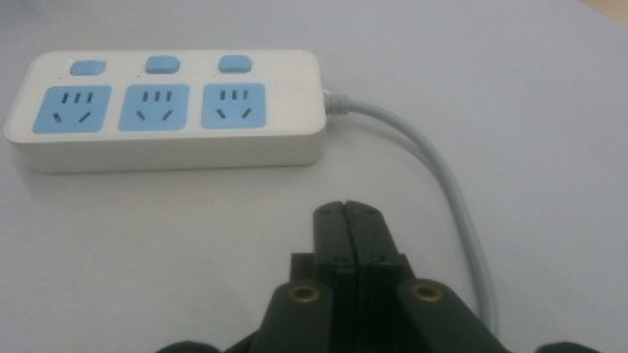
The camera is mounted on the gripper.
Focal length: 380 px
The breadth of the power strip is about 6.9 centimetres.
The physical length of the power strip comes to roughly 16.4 centimetres.
